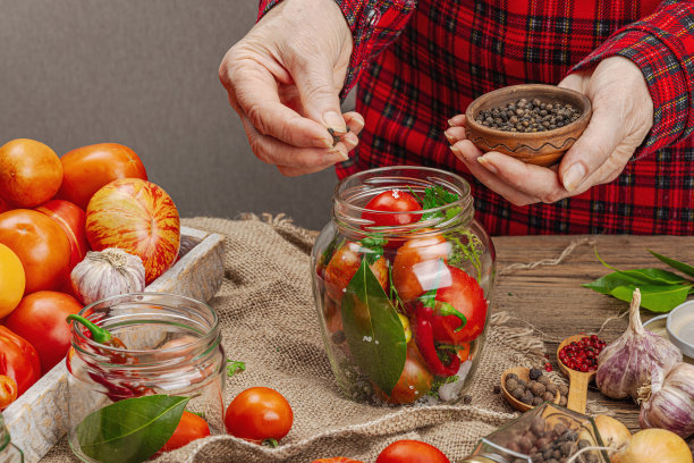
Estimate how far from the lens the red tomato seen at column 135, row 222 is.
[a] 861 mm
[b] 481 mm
[a] 861 mm
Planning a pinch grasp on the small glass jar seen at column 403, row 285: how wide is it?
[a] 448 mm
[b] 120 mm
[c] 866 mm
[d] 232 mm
[b] 120 mm
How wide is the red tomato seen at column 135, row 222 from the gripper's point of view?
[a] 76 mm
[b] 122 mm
[a] 76 mm
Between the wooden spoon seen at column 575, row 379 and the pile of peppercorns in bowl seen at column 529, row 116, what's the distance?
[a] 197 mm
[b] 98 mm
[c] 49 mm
[a] 197 mm
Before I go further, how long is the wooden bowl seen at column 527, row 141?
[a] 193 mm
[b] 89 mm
[b] 89 mm
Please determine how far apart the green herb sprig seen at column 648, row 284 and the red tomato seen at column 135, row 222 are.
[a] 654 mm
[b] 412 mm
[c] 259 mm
[b] 412 mm
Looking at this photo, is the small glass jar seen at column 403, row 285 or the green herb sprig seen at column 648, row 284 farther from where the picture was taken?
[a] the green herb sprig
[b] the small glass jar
[a] the green herb sprig
